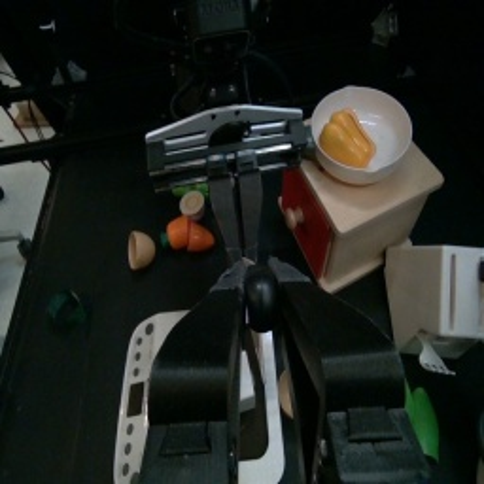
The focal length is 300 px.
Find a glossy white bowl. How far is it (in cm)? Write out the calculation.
Pixel: (380, 114)
Opposite edges: (312, 136), (411, 136)
Size in the image = 411 - 312 = 99 px
Actual size: about 11.1 cm
Depth = focal length * actual size / size in the image = 300 * 11.1 / 99 = 33.6 cm
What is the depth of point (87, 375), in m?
0.363
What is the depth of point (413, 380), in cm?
34.9
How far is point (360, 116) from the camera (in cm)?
37.8
